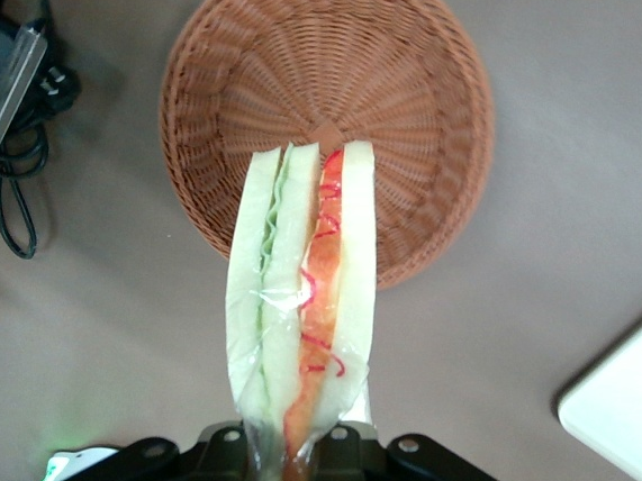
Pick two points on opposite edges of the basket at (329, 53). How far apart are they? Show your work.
True span ≈ 28.4 cm
Edge pixels: (165, 79), (491, 147)
Span in pixels = √((491 − 165)² + (147 − 79)²) = 333 px
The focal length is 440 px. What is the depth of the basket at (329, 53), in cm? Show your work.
Depth = focal length × true span / span in pixels = 440 × 28.4 / 333 = 37.5 cm
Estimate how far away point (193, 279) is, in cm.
49.8
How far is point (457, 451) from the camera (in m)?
0.535
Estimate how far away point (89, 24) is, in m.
0.420
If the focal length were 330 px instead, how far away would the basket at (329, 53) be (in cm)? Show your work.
Depth = focal length × true span / span in pixels = 330 × 28.4 / 333 = 28.1 cm
